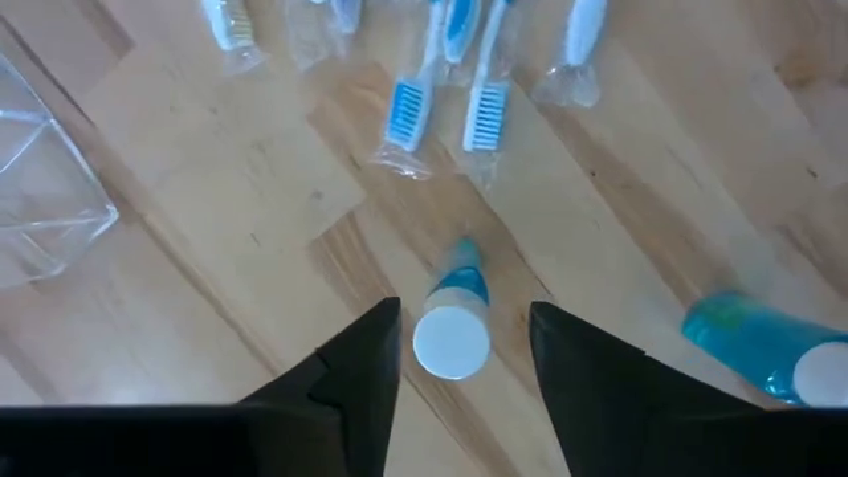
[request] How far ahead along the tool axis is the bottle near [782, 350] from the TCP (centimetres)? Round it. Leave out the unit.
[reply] 3
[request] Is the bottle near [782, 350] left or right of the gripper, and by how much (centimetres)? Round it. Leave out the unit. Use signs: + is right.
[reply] +11
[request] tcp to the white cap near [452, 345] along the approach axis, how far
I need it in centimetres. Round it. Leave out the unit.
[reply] 1
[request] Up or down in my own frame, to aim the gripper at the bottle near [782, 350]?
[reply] down
